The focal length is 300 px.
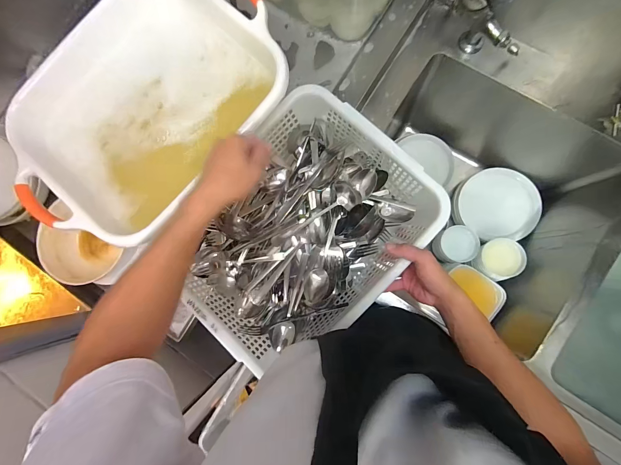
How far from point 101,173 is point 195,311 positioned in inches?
13.28

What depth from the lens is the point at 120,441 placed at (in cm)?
19.4

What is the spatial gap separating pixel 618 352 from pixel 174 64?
119.8 cm

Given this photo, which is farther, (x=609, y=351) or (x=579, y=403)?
(x=609, y=351)

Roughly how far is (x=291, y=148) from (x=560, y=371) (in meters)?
0.978

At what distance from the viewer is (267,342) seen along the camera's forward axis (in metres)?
0.548

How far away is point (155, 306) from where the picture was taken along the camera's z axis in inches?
13.10

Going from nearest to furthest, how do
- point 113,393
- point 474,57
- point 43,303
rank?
point 113,393 → point 43,303 → point 474,57

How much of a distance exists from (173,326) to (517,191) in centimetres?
93.9

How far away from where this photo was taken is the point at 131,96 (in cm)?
54.8

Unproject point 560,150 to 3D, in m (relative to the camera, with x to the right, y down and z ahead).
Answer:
(0.655, -0.214, 0.782)

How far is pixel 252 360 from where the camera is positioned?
0.492 metres

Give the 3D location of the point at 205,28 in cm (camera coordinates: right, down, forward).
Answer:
(-18.7, -36.3, 53.1)

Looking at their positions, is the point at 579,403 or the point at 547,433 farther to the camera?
the point at 579,403

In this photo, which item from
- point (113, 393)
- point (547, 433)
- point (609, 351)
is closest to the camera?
point (113, 393)

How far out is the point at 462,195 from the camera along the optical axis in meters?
0.905

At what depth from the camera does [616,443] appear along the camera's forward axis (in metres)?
0.522

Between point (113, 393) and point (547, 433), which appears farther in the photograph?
point (547, 433)

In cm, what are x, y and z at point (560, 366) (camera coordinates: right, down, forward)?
(71.6, 38.3, 85.4)

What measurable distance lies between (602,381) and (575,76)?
759 mm

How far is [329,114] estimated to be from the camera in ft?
1.784

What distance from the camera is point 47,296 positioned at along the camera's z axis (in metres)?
0.606

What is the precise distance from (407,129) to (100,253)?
930 millimetres
